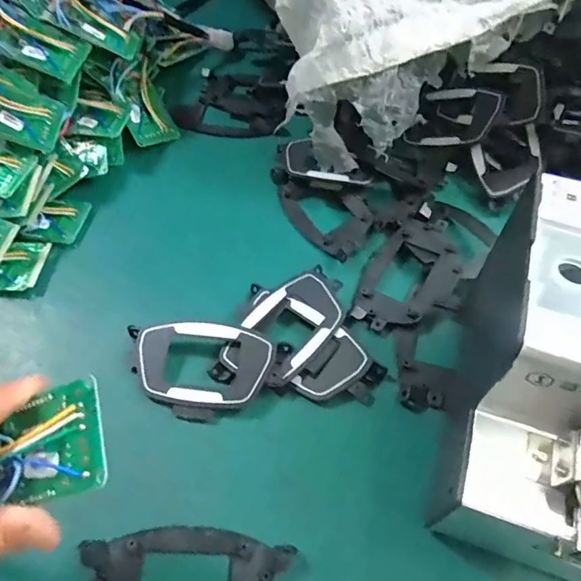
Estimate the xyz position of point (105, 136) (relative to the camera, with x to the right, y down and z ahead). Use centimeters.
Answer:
(-17.4, -14.5, 46.2)

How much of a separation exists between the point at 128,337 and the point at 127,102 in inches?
10.28

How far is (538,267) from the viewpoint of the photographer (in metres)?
0.245

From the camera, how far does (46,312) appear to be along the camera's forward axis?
15.46 inches

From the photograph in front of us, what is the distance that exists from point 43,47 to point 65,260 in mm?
193

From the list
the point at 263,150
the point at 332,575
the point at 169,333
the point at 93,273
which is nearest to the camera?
the point at 332,575

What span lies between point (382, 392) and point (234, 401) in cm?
10.6

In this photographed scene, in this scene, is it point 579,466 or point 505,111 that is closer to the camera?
point 579,466

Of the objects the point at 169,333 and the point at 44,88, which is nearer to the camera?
the point at 169,333

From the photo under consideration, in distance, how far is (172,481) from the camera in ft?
1.072

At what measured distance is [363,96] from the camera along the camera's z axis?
15.75 inches

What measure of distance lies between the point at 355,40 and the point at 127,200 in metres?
0.239

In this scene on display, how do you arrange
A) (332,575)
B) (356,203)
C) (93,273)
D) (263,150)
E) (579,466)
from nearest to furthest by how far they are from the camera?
(579,466) → (332,575) → (93,273) → (356,203) → (263,150)

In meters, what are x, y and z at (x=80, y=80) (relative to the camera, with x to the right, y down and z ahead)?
(-0.205, -0.205, 0.482)

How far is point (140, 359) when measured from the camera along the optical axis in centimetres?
36.3

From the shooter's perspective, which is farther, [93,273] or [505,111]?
[505,111]

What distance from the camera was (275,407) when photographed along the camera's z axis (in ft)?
1.154

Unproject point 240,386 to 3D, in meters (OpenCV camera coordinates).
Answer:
(-0.036, 0.068, 0.351)

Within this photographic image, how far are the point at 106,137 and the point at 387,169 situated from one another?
0.264 m

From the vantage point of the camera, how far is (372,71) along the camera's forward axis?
39.2 cm

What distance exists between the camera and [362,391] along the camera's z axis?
355mm

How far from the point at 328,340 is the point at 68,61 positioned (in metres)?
0.346

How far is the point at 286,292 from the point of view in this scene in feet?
1.284
